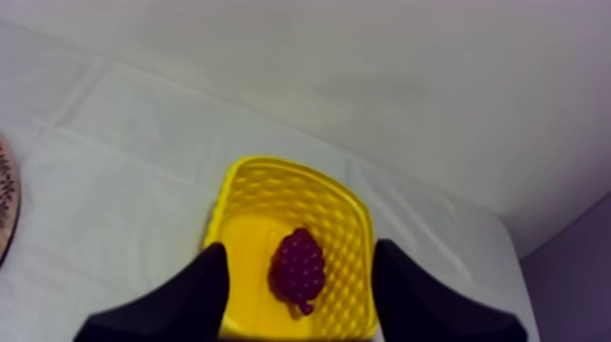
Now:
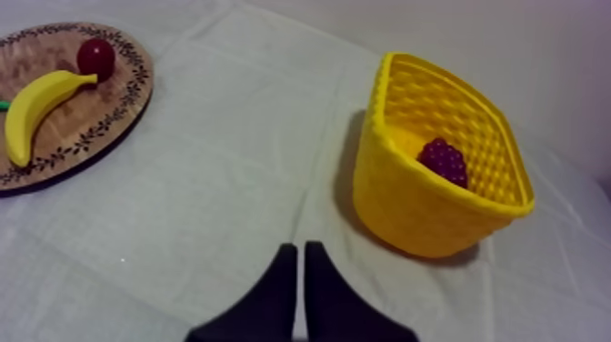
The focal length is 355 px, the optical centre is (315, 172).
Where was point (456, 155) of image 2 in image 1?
[313, 253]
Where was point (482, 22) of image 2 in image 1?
[367, 76]
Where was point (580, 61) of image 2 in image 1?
[480, 109]
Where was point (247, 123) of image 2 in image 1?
[106, 235]
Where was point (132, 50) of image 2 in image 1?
[1, 154]
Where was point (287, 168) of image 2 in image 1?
[143, 285]
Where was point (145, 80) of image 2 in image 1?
[11, 195]
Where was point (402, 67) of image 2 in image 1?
[255, 168]
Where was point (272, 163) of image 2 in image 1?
[129, 281]
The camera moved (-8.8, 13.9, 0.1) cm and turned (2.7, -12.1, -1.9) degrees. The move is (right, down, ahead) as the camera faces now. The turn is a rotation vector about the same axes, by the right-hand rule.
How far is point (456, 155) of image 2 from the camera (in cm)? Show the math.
In image 1: (313, 253)
Lens distortion: too large to triangulate
Depth by eye ≈ 39.8 cm
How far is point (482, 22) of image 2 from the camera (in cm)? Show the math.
In image 1: (367, 76)
Lens distortion: too large to triangulate
Depth by eye ≈ 53.4 cm
